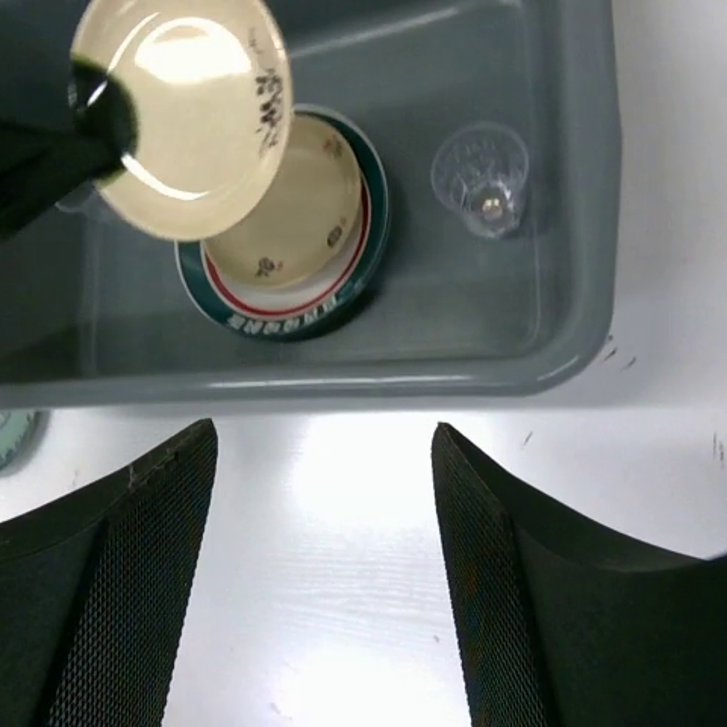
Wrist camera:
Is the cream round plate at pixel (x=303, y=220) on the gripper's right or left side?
Left, no doubt.
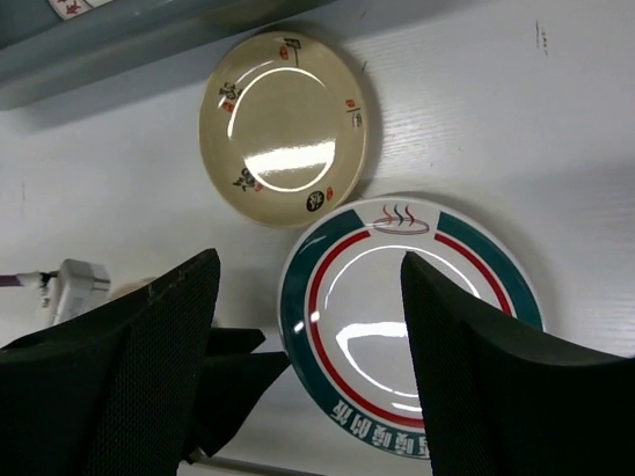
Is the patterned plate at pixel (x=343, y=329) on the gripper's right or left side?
Right, no doubt.
